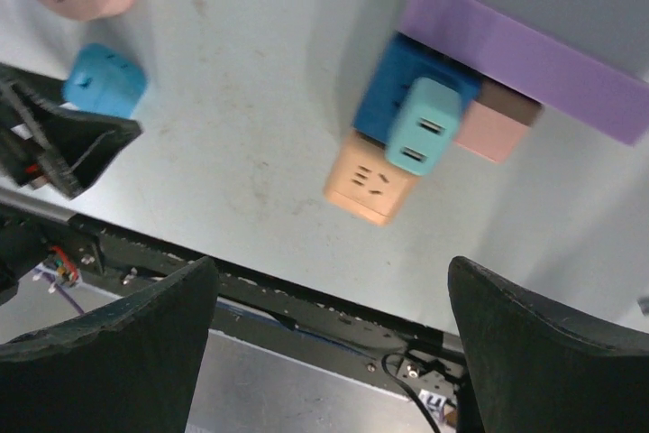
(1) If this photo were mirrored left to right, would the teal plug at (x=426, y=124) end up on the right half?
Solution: no
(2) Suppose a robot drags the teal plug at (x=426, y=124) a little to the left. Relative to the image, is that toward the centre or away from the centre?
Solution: toward the centre
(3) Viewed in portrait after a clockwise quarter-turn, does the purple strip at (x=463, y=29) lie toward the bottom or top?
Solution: bottom
